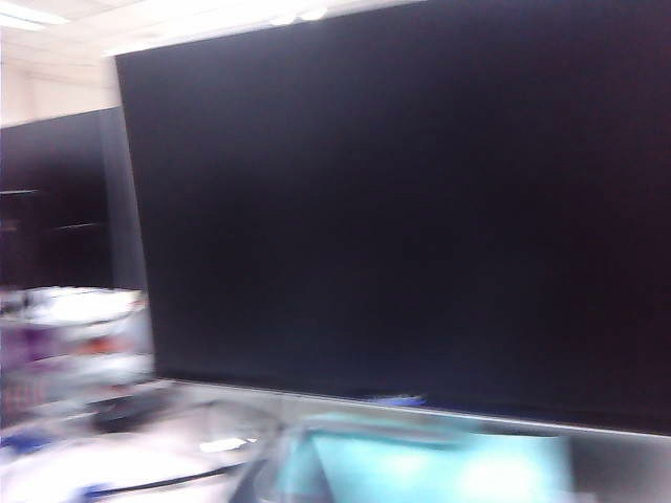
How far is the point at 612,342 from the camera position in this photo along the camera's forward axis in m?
0.33

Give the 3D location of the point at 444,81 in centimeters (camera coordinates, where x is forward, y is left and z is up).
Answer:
(34.1, -7.3, 12.0)

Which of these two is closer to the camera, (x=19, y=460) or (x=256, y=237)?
(x=256, y=237)

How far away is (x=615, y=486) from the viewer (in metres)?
0.51

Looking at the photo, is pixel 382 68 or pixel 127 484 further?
pixel 127 484

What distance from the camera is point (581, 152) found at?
1.052 ft

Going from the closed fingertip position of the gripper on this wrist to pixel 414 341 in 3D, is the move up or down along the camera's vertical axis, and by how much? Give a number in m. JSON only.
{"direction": "down", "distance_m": 0.036}

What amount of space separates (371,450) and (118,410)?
0.45 metres

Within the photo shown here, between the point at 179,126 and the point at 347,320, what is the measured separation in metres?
0.23

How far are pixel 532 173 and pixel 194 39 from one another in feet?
0.96

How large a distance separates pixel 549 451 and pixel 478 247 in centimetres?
24.0

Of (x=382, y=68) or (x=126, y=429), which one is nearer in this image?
(x=382, y=68)

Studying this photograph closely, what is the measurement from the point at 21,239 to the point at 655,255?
3.100 feet

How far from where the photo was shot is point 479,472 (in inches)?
16.99

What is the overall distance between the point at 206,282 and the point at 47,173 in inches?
21.63

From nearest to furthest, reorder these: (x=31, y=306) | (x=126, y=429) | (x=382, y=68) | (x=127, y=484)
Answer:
(x=382, y=68), (x=127, y=484), (x=126, y=429), (x=31, y=306)

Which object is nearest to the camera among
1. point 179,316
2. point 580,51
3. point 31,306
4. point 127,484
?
point 580,51

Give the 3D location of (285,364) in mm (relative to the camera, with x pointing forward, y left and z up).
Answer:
(430, 50, -103)

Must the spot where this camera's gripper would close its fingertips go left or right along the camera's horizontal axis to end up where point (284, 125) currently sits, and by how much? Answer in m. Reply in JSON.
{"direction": "left", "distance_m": 0.037}

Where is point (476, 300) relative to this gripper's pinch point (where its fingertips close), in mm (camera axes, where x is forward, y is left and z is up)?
(265, -111, -1)

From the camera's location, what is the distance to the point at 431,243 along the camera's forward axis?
1.196 feet

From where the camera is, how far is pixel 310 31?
367mm

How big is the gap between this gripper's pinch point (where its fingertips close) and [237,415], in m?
0.61

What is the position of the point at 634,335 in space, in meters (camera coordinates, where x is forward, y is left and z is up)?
(0.328, -0.201, -0.059)

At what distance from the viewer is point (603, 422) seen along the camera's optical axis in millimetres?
344

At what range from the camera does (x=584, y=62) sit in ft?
1.02

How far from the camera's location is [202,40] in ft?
1.31
